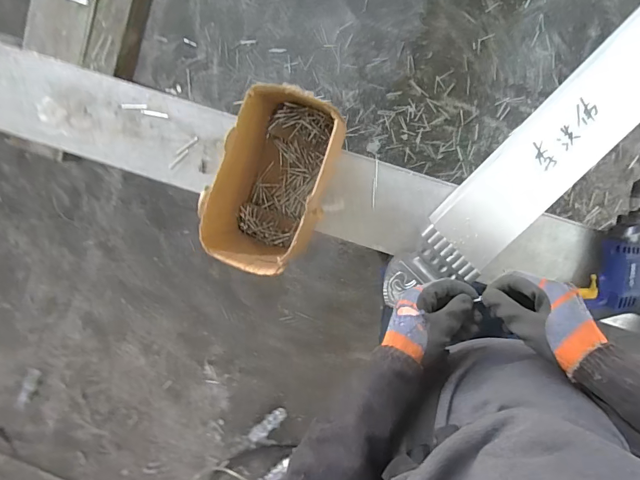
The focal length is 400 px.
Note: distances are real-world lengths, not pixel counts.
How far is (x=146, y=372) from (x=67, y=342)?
33.1 centimetres

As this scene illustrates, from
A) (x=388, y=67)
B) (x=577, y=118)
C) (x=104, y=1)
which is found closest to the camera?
(x=577, y=118)

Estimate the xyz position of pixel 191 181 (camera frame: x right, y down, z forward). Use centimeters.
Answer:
(-22.6, -10.5, 75.2)

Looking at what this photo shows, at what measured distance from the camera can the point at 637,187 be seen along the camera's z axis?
0.57 m

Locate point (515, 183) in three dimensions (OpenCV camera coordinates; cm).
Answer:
(27.8, -8.0, 54.8)

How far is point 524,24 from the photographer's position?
3.750 ft

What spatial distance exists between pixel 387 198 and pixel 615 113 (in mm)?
349

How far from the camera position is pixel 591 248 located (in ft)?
2.04

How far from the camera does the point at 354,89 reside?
127.2 cm

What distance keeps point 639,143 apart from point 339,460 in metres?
1.30

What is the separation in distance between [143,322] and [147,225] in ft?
1.16

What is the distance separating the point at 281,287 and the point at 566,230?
3.187 ft

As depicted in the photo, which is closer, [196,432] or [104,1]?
[104,1]

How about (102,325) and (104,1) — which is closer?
(104,1)

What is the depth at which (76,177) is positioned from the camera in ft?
4.81

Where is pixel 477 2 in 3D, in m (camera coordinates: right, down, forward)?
(0.469, -0.703, 1.152)

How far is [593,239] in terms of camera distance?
24.39 inches

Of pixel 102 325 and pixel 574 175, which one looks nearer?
pixel 574 175

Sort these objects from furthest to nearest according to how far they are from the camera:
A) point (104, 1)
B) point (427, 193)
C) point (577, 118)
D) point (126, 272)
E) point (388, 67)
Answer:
point (126, 272) > point (388, 67) > point (104, 1) > point (427, 193) > point (577, 118)

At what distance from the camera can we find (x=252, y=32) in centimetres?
130.9

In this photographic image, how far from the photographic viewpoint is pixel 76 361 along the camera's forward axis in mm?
1622

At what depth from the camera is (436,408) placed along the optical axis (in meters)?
0.45

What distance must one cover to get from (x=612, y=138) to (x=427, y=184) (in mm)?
270
